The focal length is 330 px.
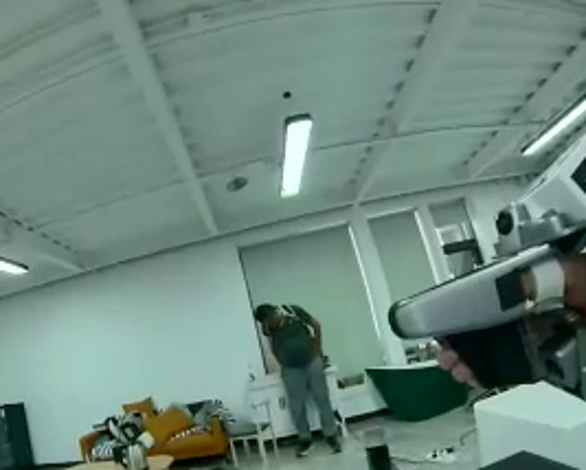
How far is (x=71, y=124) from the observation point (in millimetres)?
1994

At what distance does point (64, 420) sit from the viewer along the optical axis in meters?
3.255

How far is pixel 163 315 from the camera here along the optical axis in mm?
3963

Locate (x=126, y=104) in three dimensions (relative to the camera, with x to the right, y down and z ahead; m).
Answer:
(-1.070, -0.938, 2.065)

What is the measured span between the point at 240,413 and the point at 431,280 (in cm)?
313.7

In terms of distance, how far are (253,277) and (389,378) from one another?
2.098 metres

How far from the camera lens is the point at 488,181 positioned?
16.990 ft

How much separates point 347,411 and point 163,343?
2.513 metres

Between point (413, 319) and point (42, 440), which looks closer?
point (413, 319)

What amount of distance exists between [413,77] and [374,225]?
7.887ft

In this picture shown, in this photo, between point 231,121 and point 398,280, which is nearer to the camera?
point 231,121

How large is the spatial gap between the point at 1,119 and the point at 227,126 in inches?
65.62

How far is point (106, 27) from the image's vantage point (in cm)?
152.9

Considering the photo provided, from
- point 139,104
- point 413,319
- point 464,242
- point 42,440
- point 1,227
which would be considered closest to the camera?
point 413,319

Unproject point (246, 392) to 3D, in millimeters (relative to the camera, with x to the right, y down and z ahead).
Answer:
(-510, 1925, 3760)

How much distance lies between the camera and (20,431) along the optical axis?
2.927m

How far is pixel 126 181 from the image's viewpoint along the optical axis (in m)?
2.843

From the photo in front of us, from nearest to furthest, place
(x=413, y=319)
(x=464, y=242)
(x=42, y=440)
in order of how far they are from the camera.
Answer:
(x=413, y=319)
(x=42, y=440)
(x=464, y=242)

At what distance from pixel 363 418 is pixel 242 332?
1885 mm

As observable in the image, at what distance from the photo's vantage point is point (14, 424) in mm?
2869

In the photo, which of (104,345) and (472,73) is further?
(104,345)

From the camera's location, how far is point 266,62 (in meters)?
2.211

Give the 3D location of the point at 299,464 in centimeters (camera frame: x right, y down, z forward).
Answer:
(16.2, 211.7, 267.5)
